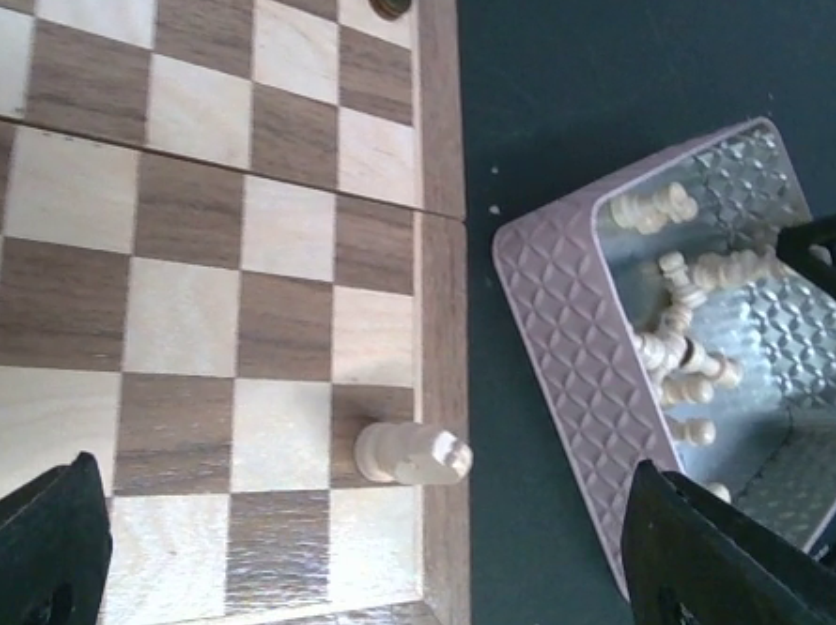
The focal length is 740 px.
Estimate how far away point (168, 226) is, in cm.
19.5
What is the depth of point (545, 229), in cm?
28.6
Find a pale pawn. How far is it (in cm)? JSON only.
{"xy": [408, 451], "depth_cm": 19.7}
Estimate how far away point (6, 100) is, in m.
0.176
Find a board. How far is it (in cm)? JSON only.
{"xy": [83, 207], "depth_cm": 18.3}
